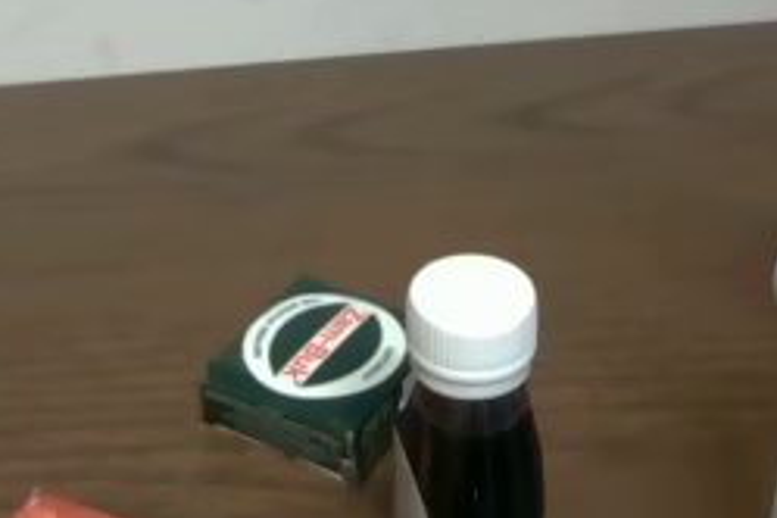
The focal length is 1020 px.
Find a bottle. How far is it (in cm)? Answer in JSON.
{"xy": [469, 454], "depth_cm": 23.5}
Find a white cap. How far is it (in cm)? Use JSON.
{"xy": [469, 307], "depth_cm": 22.5}
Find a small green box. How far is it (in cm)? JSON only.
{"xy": [304, 382], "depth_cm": 33.5}
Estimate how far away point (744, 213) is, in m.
0.463
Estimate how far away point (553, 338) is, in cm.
39.0
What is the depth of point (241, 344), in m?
0.353
